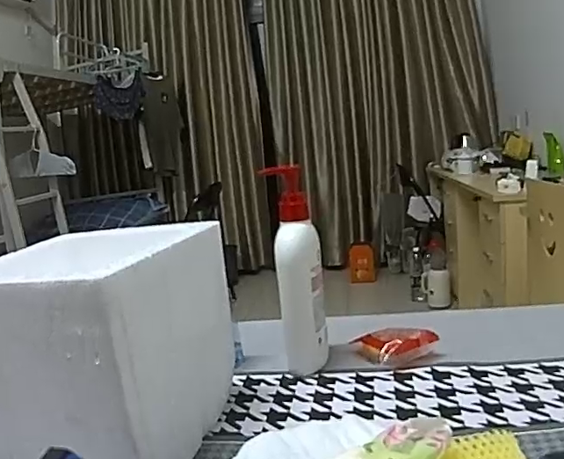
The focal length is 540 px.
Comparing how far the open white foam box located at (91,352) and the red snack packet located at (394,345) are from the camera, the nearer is the open white foam box.
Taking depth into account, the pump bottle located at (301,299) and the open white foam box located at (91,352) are 0.24 m apart.
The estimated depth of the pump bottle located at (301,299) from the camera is 0.50 m.
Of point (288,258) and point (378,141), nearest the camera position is point (288,258).
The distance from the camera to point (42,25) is 3.97 m.
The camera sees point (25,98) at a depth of 2.19 m.
